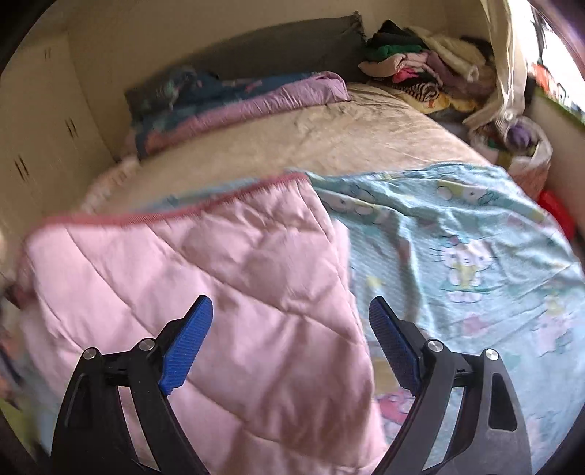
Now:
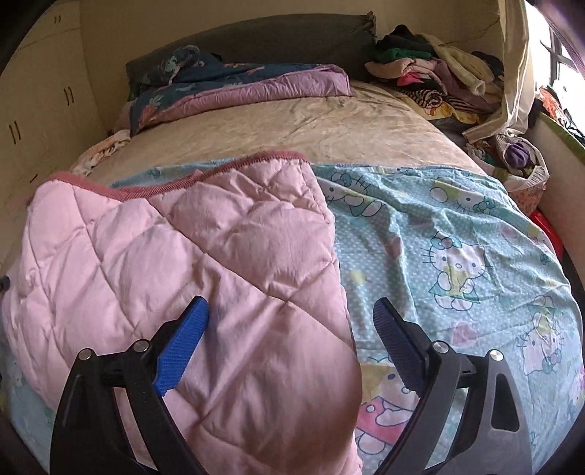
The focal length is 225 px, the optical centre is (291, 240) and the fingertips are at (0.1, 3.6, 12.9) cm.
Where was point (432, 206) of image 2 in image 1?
[438, 206]
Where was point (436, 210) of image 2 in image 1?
[441, 210]
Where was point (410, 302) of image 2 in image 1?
[423, 300]
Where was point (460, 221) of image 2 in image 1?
[465, 217]
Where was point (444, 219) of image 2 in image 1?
[450, 218]
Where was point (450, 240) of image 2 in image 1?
[457, 237]
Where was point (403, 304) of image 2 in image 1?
[417, 303]
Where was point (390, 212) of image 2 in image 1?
[398, 218]
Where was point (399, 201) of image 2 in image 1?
[406, 206]
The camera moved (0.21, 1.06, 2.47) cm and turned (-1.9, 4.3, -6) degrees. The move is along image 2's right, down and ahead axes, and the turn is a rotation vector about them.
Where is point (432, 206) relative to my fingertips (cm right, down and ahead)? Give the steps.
In image 1: (438, 206)
Lens distortion: too large to triangulate
Depth ~ 26.5 cm
Right of the camera ~ 19.6 cm
Down from the camera ~ -4.6 cm
From the fingertips = (right, down, depth) - fingertips = (19.6, -4.6, 26.5) - (0.1, 3.6, 12.9) = (19.5, -8.2, 13.6) cm
Would the fingertips close on that exact spot? no
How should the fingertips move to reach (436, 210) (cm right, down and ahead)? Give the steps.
In image 1: (441, 210)
Lens distortion: too large to triangulate
Depth ~ 25.6 cm
Right of the camera ~ 19.6 cm
Down from the camera ~ -4.0 cm
From the fingertips = (right, down, depth) - fingertips = (19.6, -4.0, 25.6) - (0.1, 3.6, 12.9) = (19.5, -7.6, 12.7) cm
Would the fingertips close on that exact spot? no
